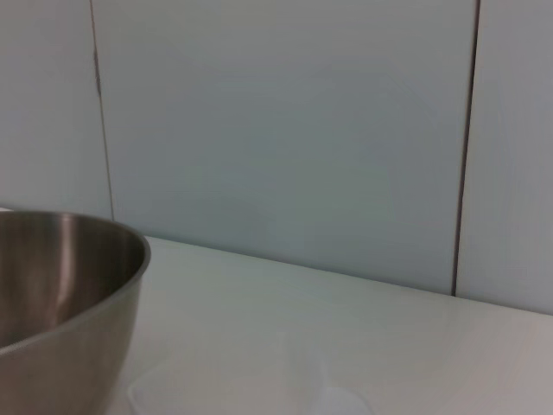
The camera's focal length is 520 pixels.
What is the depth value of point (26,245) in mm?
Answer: 339
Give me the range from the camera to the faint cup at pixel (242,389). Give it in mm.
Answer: 317
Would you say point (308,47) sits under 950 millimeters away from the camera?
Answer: yes
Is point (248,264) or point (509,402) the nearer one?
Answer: point (509,402)
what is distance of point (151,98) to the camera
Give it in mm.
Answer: 558
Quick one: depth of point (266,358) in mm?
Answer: 352
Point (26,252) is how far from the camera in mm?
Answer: 339
